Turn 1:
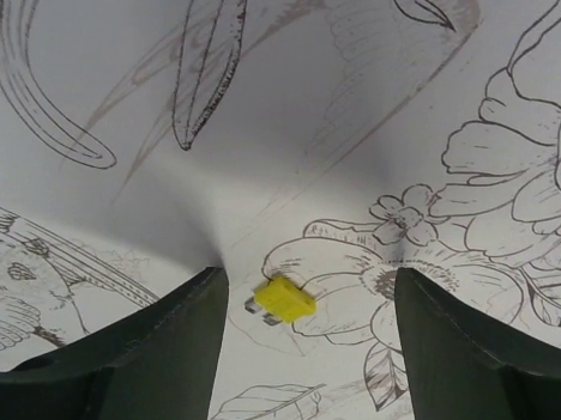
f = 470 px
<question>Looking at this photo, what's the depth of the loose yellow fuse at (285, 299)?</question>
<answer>158 millimetres</answer>
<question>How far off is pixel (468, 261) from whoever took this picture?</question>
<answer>155 millimetres</answer>
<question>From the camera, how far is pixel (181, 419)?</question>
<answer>101 millimetres</answer>
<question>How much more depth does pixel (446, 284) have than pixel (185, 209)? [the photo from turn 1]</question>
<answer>24 millimetres</answer>
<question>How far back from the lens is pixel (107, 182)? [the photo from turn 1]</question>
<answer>131 millimetres</answer>
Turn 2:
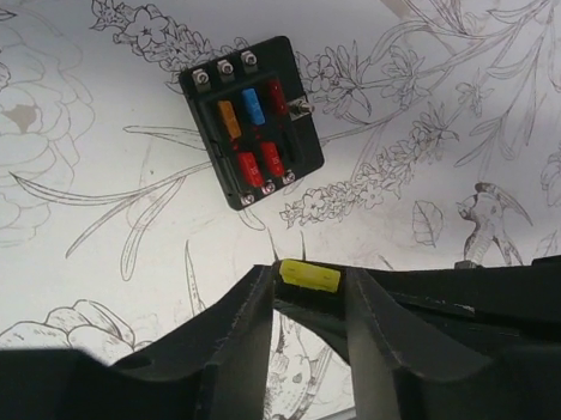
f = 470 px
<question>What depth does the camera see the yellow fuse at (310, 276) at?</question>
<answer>149 millimetres</answer>
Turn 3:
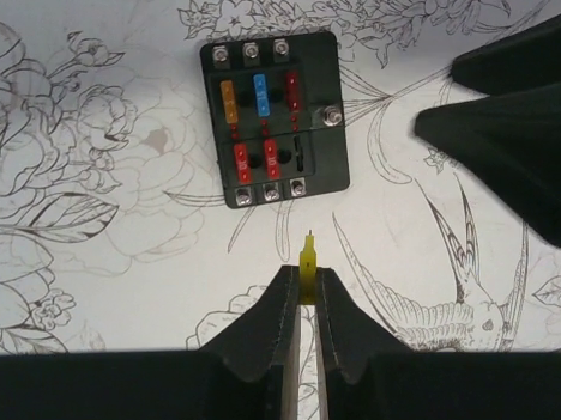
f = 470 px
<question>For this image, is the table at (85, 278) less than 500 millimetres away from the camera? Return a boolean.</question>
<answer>True</answer>
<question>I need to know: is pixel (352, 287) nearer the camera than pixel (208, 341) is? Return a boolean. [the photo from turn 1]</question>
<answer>False</answer>
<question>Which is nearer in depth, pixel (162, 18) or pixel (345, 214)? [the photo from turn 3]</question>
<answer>Pixel (162, 18)</answer>
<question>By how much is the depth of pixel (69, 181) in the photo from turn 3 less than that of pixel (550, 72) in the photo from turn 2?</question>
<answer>171 millimetres</answer>
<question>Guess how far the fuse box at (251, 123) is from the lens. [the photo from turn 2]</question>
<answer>259 millimetres</answer>
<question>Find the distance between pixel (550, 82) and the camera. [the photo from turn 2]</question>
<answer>421 millimetres</answer>
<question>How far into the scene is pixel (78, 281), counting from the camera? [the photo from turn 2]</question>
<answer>255 millimetres</answer>
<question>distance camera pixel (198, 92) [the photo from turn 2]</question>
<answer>256 millimetres</answer>
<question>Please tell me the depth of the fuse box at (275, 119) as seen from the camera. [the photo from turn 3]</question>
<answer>235 millimetres</answer>
